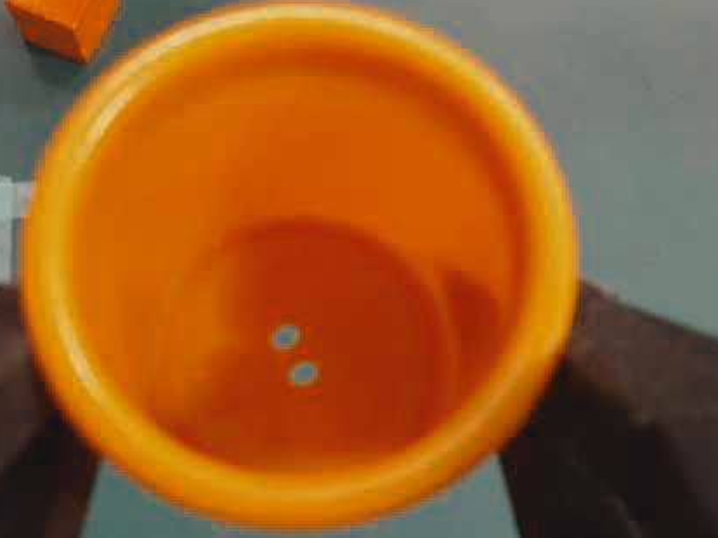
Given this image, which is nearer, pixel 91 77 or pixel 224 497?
pixel 224 497

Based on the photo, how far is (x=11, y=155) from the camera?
345 mm

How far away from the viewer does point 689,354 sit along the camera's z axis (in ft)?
0.344

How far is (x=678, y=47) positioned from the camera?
366mm

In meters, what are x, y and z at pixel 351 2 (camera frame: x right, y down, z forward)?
(-0.003, -0.089, 0.367)

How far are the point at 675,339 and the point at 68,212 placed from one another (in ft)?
0.206

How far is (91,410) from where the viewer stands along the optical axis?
10.7cm

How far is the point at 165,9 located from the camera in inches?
14.25

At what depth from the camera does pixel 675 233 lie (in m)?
0.348

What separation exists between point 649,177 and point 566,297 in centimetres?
24.8

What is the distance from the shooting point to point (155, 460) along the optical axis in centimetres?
10.6

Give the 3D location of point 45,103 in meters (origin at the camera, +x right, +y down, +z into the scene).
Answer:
(-0.101, -0.054, 0.351)

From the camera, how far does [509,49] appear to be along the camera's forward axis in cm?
36.3

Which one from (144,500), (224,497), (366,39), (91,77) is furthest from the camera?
(91,77)

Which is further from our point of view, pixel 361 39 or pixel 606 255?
pixel 606 255

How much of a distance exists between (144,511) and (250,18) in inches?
8.71
